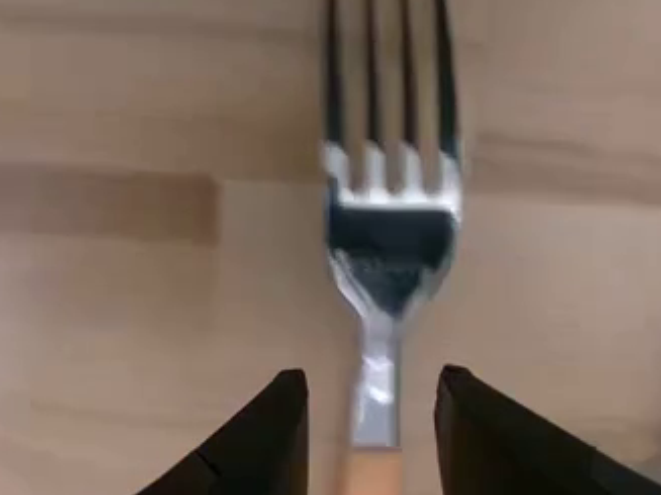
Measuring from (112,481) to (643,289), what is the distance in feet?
0.391

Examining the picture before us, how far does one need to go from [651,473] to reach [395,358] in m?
0.065

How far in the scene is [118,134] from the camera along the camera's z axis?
126mm

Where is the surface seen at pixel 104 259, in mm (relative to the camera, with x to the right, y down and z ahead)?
(-45, 2, 129)

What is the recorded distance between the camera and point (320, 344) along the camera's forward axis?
0.441ft

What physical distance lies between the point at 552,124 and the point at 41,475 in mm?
127

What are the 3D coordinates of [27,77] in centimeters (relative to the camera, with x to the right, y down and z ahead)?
(-5.7, -3.2, 12.3)

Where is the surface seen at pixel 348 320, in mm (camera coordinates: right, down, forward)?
(4, 15, 134)

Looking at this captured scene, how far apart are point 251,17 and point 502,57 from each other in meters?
0.049

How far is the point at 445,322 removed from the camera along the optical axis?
13.6 cm

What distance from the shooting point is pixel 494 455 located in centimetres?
8.0

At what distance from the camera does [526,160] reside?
13.4cm

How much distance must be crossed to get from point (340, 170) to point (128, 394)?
6.3cm

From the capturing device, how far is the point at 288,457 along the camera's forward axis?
0.075m

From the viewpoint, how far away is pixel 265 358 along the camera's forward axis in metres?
0.134

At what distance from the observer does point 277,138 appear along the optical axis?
12.9cm

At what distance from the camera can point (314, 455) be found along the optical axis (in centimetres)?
13.8
